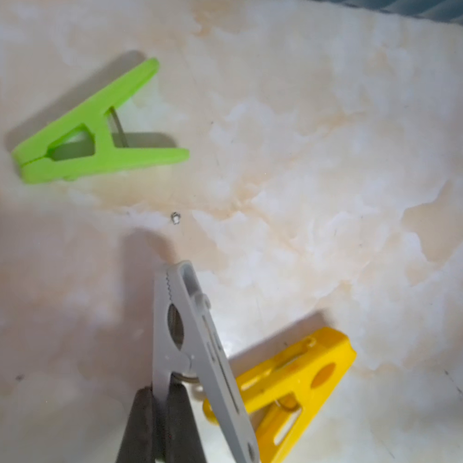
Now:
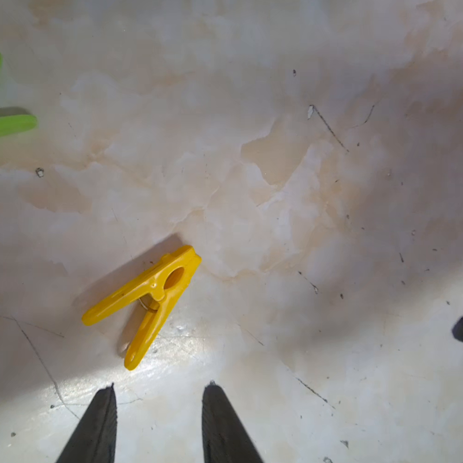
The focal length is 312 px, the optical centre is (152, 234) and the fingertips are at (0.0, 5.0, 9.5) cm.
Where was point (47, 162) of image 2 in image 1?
[185, 206]
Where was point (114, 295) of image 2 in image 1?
[246, 386]
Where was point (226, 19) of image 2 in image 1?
[408, 53]
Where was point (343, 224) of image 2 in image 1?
out of view
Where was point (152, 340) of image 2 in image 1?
[286, 452]
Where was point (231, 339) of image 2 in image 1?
[360, 447]
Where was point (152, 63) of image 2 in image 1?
[319, 97]
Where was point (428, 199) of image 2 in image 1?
out of view
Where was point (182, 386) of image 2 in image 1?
out of view
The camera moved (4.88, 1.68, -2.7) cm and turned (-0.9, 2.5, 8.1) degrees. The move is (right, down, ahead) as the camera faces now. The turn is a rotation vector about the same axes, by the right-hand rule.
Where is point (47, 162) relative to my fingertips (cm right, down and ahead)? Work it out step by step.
In image 1: (185, 206)
Lens distortion: small
Without the rotation = (185, 206) rotated by (0.9, -2.5, -8.1) degrees = (167, 198)
Shift in x = 167 - 47 = 120 px
Pixels from centre = 167 - 152 = 15 px
Depth = (focal length · move right - pixels from centre · move ahead) / shift = (312 · 4.88 - 15 · (-2.7)) / 120 = (1522.56 - (-40.5)) / 120 = 1563.06 / 120 = 13.0 cm
Right of the camera ≈ -4.4 cm
Down from the camera ≈ -2.8 cm
From the fingertips = (right, down, depth) - fingertips = (-4.4, -2.8, 13.0) - (0.0, 5.0, 9.5) = (-4.4, -7.8, 3.5) cm
Is that point where the fingertips would close? no
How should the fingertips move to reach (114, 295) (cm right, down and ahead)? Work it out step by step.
In image 1: (246, 386)
Lens distortion: small
Without the rotation = (246, 386) rotated by (0.9, -2.5, -8.1) degrees = (250, 365)
Shift in x = 250 - 114 = 136 px
Pixels from centre = 250 - 152 = 98 px
Depth = (focal length · move right - pixels from centre · move ahead) / shift = (312 · 4.88 - 98 · (-2.7)) / 136 = (1522.56 - (-264.6)) / 136 = 1787.16 / 136 = 13.1 cm
Right of the camera ≈ -1.6 cm
Down from the camera ≈ 2.4 cm
From the fingertips = (right, down, depth) - fingertips = (-1.6, 2.4, 13.1) - (0.0, 5.0, 9.5) = (-1.6, -2.6, 3.6) cm
Is that point where the fingertips would close? no
